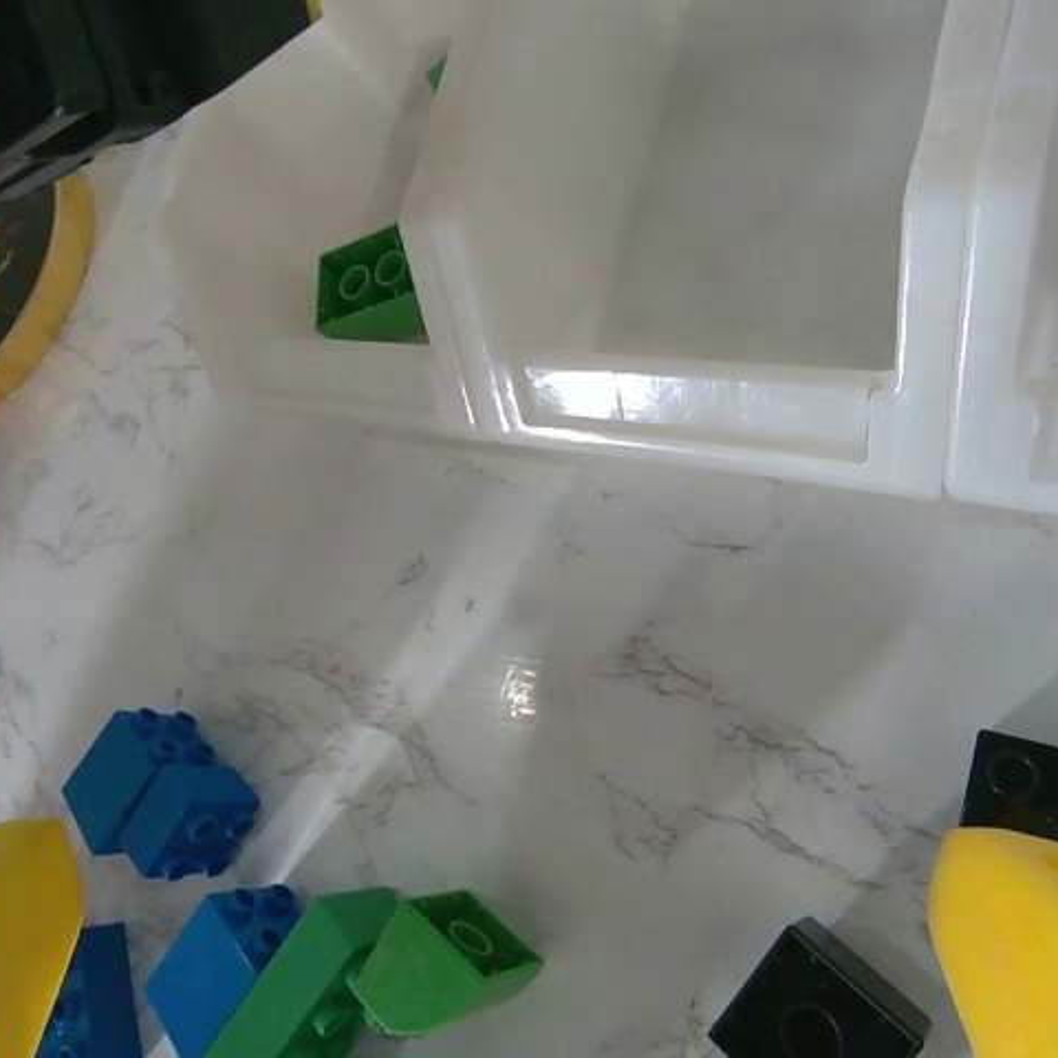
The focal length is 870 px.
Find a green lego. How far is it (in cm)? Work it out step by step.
Position in the image: (448, 959)
Edges: (353, 992), (508, 929)
Size in pixels = sqrt((508 - 353)**2 + (992 - 929)**2) = 167 px
Real size ~ 4.4 cm
Distance from the camera = focal length * real size / size in pixels = 870 * 4.4 / 167 = 22.9 cm
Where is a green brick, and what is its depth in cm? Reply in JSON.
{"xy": [364, 276], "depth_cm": 31.1}
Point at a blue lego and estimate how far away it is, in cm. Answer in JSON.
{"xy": [232, 935], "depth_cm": 25.3}
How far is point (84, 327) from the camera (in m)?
0.438
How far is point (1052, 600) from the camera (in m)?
0.195
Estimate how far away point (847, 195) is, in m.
0.242
